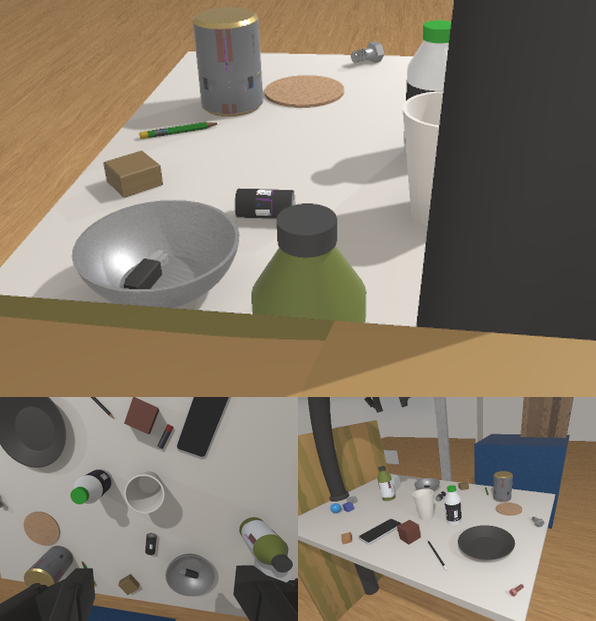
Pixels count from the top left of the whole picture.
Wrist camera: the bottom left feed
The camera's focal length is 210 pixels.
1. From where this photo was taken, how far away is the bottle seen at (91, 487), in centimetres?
39.3 cm.
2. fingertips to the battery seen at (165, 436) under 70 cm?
Yes.
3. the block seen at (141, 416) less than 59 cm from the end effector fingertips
Yes.
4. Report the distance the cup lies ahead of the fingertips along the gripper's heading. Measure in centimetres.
38.1 cm.
